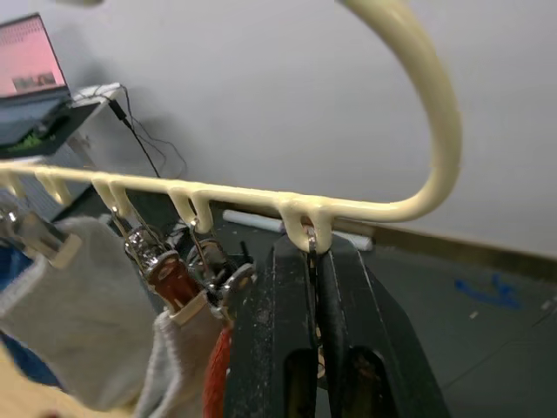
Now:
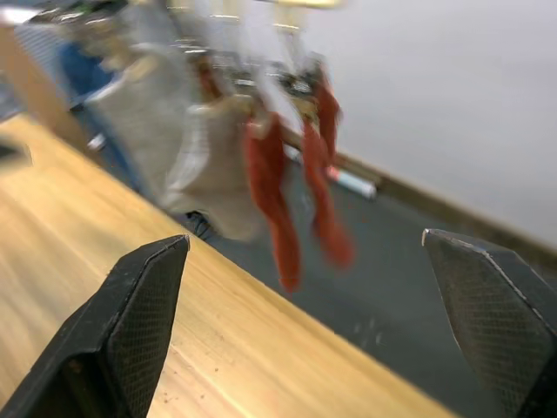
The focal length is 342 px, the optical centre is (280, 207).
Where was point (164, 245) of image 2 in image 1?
on the gripper
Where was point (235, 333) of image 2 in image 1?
out of view
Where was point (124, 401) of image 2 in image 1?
on the gripper
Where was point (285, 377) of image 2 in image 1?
out of view
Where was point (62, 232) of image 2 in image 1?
out of view
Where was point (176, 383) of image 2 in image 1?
out of view
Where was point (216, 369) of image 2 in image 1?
out of view
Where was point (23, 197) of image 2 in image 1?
out of view
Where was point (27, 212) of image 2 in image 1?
out of view
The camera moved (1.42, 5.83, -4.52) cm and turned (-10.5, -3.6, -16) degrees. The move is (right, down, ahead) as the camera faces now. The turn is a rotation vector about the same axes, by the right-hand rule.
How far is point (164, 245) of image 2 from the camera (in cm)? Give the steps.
Match in image 1: it moves with the camera, so can't triangulate
Depth ≈ 9.1 cm
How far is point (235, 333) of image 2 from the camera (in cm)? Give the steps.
Match in image 1: out of view, so can't triangulate
Depth ≈ 30.5 cm
